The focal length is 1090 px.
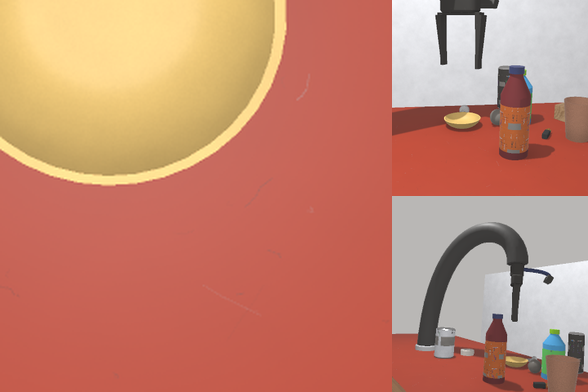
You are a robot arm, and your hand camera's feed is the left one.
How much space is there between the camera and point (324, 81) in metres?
0.328

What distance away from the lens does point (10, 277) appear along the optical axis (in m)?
0.353

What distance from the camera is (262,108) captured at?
33.0 cm

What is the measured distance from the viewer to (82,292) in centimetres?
35.7

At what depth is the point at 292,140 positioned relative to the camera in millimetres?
336

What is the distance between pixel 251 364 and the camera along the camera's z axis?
37.5 centimetres

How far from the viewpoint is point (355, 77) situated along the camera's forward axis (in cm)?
32.8

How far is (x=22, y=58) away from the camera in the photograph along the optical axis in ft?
1.025
